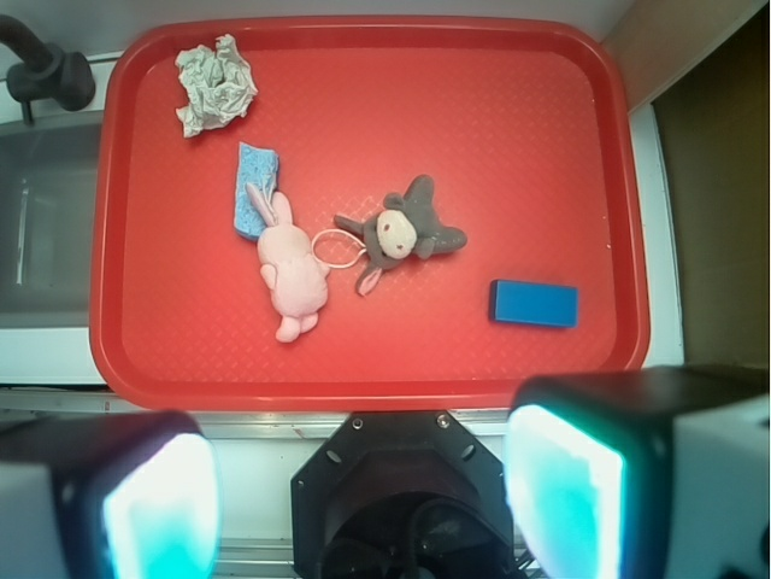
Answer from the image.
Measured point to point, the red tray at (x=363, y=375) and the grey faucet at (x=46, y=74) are 0.350 m apart.
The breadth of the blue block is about 0.031 m.
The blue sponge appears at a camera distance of 0.293 m.
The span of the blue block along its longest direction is 0.069 m.
